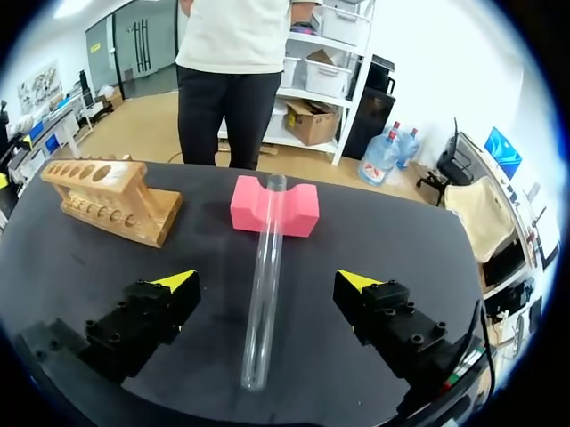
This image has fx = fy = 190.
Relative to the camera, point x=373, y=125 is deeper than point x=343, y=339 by 118.9cm.
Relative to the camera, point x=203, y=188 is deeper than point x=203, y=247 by 5.0cm.
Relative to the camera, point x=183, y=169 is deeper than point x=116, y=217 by 8.1cm.
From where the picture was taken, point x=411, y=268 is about 17.8cm away.
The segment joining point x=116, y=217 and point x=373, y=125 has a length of 169.9cm.
